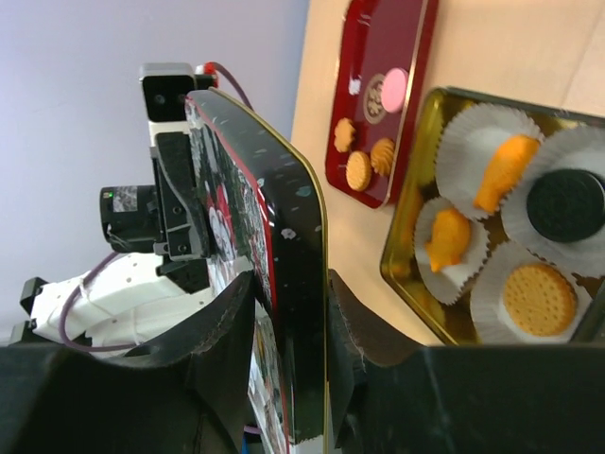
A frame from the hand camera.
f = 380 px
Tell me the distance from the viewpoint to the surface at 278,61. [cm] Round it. 70 centimeters.
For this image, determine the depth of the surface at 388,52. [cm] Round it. 41 centimeters.
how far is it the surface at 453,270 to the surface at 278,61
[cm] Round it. 55 centimeters.
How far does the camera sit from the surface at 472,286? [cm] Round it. 30 centimeters.
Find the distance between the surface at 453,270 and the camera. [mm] 317 millimeters.
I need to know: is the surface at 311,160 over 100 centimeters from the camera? No.
